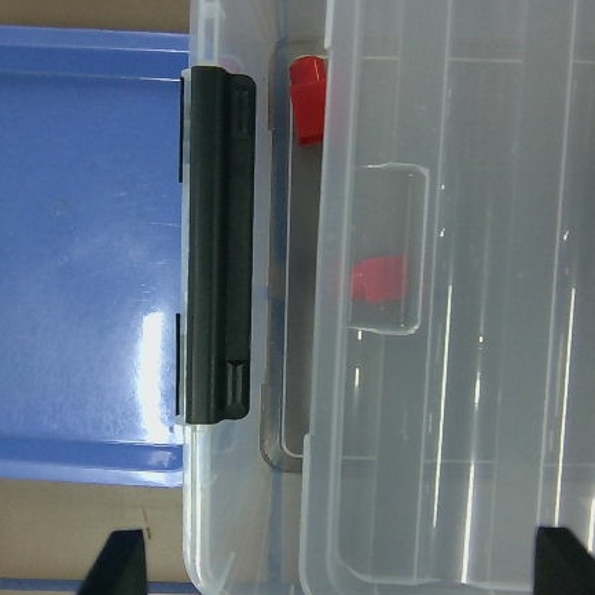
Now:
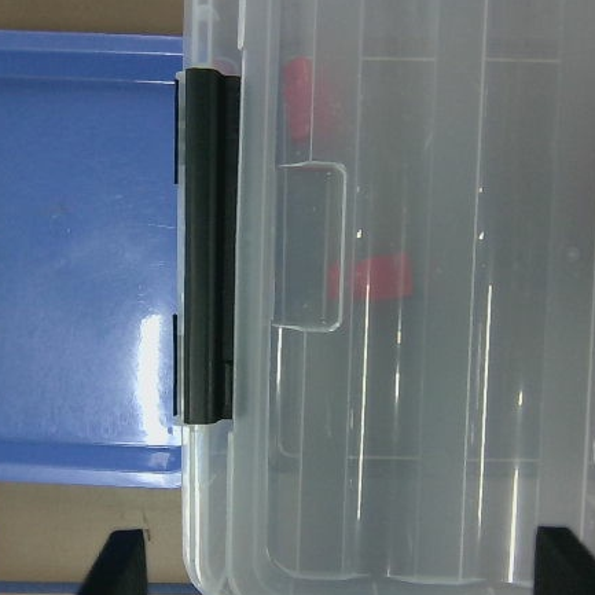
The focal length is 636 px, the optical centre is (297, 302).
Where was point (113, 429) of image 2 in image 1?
[114, 427]
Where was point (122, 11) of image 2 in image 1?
[128, 8]
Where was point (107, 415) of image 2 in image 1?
[109, 413]
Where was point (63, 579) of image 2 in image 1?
[64, 576]
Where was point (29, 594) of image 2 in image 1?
[29, 591]
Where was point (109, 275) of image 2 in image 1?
[112, 273]
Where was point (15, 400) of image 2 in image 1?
[17, 397]
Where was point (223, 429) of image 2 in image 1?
[224, 429]
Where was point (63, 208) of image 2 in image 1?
[67, 205]
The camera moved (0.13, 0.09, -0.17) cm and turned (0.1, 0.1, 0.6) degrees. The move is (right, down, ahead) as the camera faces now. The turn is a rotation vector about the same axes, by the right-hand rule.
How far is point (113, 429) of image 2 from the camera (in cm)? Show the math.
In image 1: (114, 427)
Lens distortion: small
With the camera's turn undone = (114, 427) rotated by (-0.1, -0.1, -0.6) degrees = (114, 430)
Shift in x = 114 − 113 = 1 px, too small to triangulate
Estimated depth ≈ 50.0 cm
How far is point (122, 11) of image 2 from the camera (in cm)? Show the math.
In image 1: (128, 8)
Lens distortion: small
With the camera's turn undone = (128, 8) rotated by (-0.1, -0.1, -0.6) degrees = (124, 11)
Shift in x = 124 − 122 = 2 px, too small to triangulate
Estimated depth ≈ 48.3 cm
